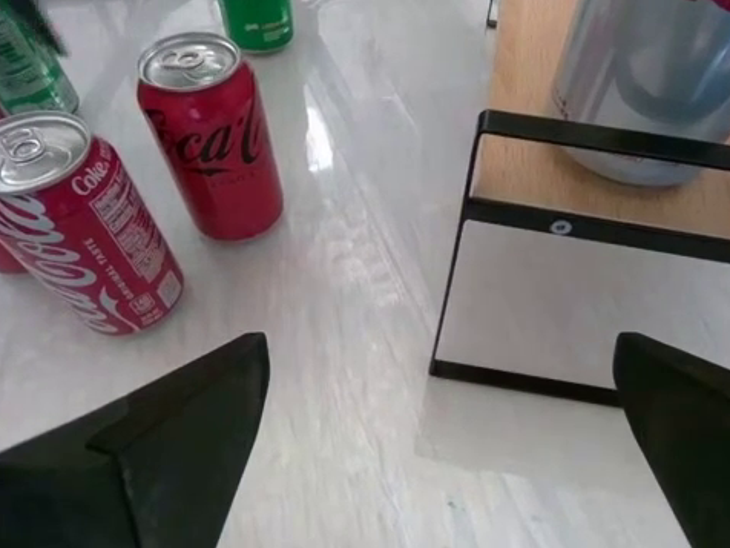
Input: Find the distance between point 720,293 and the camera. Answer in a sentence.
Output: The z-distance from the camera to point 720,293 is 18.5 centimetres.
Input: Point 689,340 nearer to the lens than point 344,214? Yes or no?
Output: yes
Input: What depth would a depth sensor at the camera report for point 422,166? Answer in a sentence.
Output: Judging by eye, point 422,166 is 39.5 centimetres from the camera.
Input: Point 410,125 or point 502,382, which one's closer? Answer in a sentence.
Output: From the camera's viewpoint, the closer of point 502,382 and point 410,125 is point 502,382.
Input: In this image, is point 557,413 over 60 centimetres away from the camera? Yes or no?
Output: no
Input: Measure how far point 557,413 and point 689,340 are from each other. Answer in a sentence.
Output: The distance separating point 557,413 and point 689,340 is roughly 8.8 centimetres.
